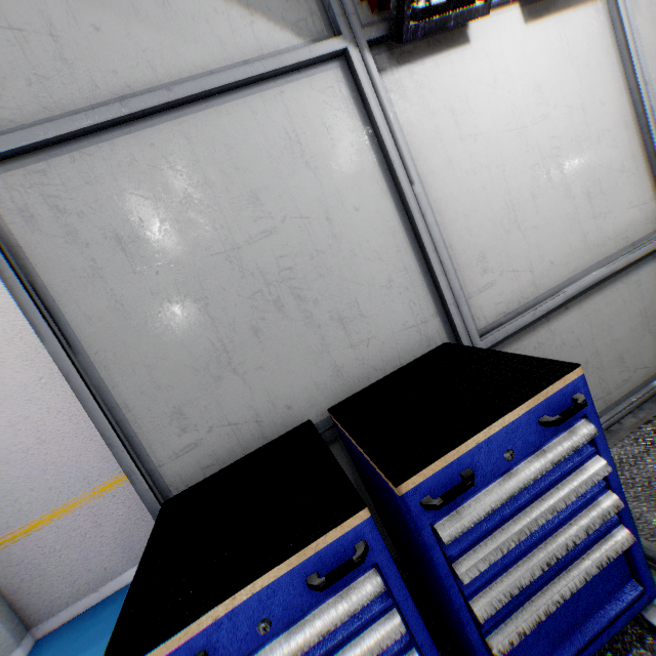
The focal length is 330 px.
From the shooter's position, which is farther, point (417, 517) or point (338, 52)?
point (338, 52)

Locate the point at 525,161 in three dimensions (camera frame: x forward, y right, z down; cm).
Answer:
(214, 129, -109)

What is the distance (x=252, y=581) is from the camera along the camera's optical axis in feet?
2.93

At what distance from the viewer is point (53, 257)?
149 cm

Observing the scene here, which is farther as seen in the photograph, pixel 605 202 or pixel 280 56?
pixel 605 202

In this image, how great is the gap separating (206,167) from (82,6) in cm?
82

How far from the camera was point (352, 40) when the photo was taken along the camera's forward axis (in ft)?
5.70

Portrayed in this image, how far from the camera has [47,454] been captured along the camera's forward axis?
3195 millimetres

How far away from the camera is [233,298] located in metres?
1.71

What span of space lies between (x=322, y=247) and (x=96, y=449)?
3.21 meters

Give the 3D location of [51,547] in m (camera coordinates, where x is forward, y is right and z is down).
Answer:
(3.25, -2.74, 2.18)

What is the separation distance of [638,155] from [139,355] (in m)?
3.56

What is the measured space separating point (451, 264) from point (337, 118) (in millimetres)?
1067

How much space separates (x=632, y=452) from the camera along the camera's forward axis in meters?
2.13

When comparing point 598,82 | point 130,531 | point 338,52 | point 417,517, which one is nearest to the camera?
point 417,517

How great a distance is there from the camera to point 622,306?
2.44 m

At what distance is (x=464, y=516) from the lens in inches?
41.0

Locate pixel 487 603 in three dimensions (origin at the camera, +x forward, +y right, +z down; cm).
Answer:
(108, 53, 91)

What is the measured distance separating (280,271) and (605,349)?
2.43 m

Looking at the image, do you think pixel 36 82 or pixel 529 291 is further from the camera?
pixel 529 291

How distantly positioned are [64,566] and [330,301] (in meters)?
3.95

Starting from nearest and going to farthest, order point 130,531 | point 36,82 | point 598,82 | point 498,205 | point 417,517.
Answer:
1. point 417,517
2. point 36,82
3. point 498,205
4. point 598,82
5. point 130,531

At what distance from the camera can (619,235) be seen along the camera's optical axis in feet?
7.84
